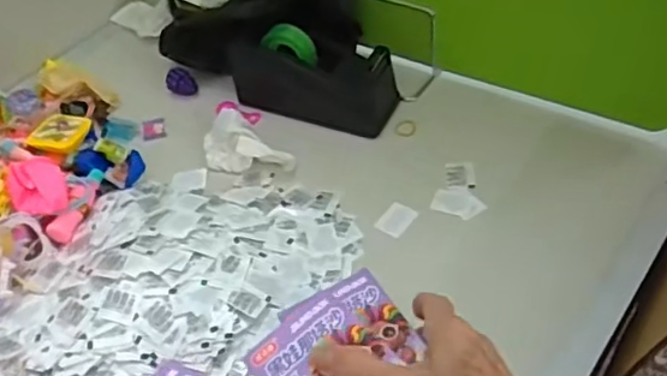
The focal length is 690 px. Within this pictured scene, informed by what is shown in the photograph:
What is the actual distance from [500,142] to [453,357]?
297mm

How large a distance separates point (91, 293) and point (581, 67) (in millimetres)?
527

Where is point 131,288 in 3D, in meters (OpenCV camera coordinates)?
(-0.147, 0.074, 0.501)

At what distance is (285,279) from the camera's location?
0.521 m

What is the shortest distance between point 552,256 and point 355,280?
0.171m

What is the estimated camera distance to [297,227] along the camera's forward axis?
560 mm

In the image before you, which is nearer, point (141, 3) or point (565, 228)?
point (565, 228)

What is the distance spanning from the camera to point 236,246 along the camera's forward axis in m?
0.530

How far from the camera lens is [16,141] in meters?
0.612

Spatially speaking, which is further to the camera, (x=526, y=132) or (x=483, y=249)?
(x=526, y=132)

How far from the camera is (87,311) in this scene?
0.494 m

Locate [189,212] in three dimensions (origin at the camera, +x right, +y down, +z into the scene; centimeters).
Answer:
(-11.6, 1.9, 55.0)

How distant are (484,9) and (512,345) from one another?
0.450m

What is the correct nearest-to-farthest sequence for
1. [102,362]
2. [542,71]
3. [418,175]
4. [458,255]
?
[102,362]
[458,255]
[418,175]
[542,71]

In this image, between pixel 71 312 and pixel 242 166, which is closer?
pixel 71 312

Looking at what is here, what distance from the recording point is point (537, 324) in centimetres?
48.3

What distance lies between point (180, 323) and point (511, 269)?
0.247 m

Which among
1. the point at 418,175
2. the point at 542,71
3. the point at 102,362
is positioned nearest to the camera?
the point at 102,362

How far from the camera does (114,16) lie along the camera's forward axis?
79.2 centimetres

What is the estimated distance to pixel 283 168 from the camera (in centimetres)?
61.0

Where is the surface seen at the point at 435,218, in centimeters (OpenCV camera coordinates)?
(8.3, 2.4, 55.8)

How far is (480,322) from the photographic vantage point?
49.1 cm

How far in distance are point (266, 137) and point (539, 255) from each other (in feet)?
0.880
